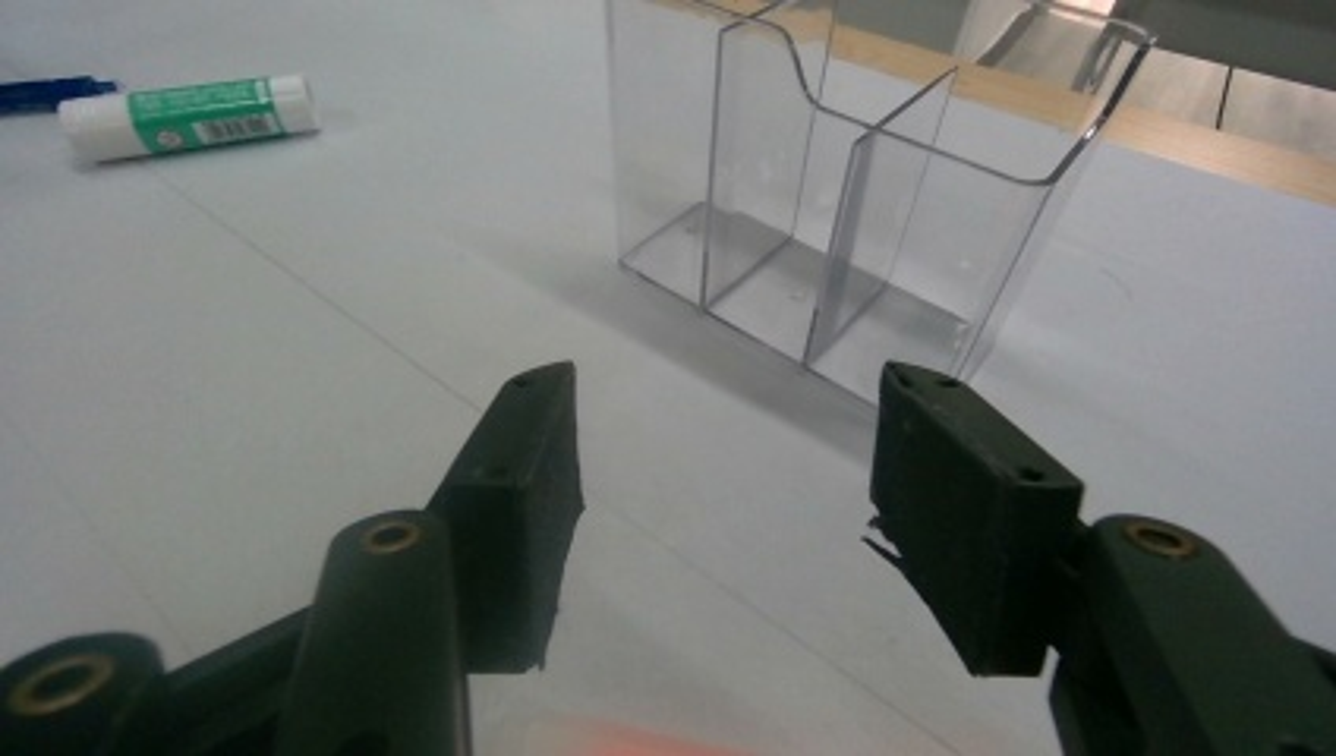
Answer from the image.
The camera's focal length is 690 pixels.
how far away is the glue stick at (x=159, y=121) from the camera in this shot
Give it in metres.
0.292
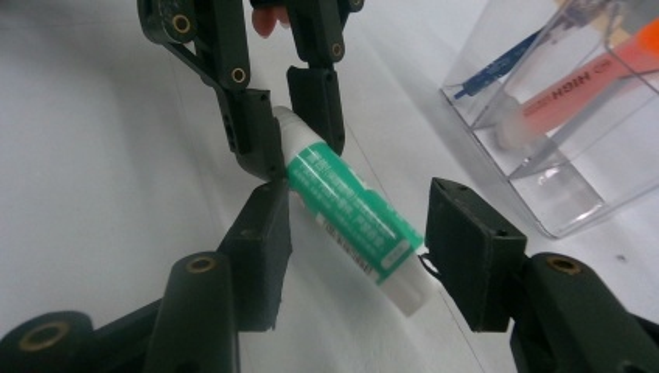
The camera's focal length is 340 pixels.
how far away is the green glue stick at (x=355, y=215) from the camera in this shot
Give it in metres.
0.122
